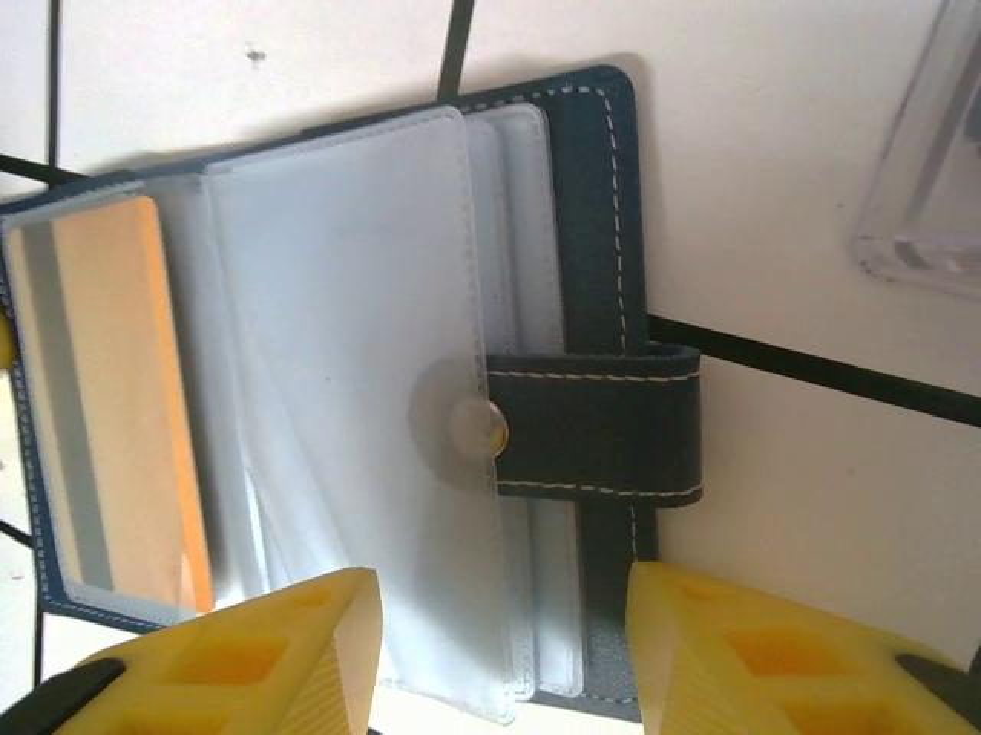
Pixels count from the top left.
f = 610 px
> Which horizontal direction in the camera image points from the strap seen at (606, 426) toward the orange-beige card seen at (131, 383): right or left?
Left
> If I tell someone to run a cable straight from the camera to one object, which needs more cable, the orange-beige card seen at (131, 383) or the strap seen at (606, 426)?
The orange-beige card
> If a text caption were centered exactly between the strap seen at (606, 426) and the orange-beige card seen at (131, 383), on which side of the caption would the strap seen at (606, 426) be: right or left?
Right
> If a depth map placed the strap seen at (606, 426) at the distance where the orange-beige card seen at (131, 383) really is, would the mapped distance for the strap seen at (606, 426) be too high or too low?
Too high
